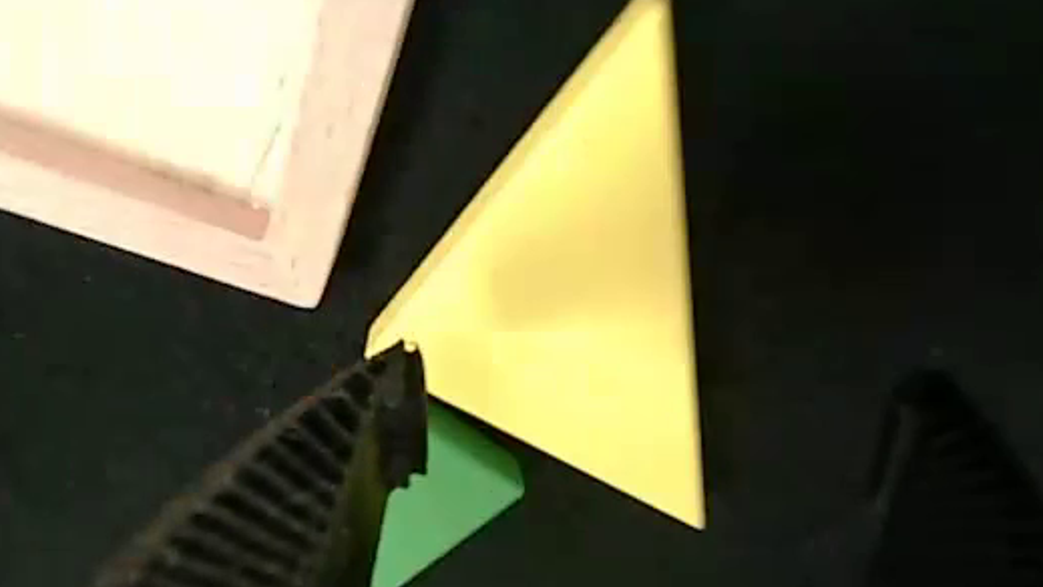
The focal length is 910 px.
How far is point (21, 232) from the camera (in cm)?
14.6
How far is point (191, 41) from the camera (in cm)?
12.3
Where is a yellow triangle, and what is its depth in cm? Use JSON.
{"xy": [585, 308], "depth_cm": 14.0}
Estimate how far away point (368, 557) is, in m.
0.111
